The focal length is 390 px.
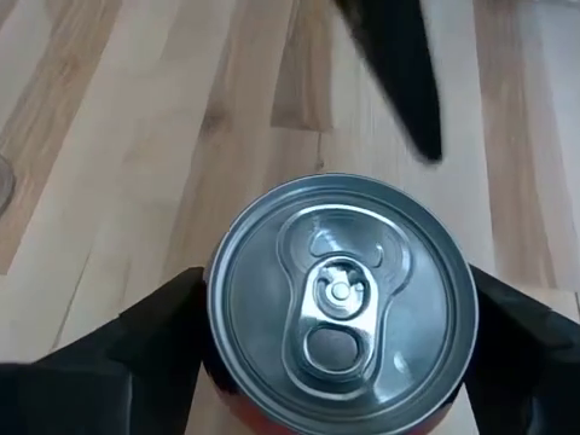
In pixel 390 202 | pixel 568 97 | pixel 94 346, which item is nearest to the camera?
pixel 94 346

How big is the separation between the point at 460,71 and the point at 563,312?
6.30 inches

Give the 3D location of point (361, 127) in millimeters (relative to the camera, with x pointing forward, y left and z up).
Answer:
(248, -44, 56)

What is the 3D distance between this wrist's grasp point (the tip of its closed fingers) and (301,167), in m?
0.136

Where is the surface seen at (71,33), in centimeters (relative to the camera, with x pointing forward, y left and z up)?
(29.0, 16.6, 14.0)

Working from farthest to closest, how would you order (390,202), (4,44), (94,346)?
1. (4,44)
2. (390,202)
3. (94,346)

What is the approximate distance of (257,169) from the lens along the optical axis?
0.236m

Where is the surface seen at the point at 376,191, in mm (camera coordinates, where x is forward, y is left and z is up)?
(89, -19, 6)

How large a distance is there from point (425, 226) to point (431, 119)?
2.3cm

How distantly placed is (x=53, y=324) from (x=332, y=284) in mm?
181

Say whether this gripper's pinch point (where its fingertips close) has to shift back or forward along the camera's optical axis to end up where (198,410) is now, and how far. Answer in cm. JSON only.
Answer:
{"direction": "forward", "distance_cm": 7.2}

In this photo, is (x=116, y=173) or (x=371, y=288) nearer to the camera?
(x=371, y=288)

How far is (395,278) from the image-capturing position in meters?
0.083

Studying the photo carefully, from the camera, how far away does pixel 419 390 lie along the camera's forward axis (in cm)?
7.4

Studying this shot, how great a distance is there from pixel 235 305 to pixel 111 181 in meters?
0.186

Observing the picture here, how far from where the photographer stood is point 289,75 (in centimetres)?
26.7

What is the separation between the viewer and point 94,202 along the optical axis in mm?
228

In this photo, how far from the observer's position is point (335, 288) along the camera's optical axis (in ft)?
0.264

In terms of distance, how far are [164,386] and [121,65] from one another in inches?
10.35

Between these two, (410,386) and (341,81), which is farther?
(341,81)

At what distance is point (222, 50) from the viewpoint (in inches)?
10.97

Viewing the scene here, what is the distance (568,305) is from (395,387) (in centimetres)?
17.3

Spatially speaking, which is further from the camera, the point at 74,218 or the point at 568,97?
the point at 568,97

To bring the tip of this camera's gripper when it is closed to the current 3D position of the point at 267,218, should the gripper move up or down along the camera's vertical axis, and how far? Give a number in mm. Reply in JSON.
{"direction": "up", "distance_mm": 19}

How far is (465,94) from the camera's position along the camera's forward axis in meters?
0.257

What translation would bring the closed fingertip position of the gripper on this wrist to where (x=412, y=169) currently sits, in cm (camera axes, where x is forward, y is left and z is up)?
(12.4, -6.6, 4.7)

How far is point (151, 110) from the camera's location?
0.257m
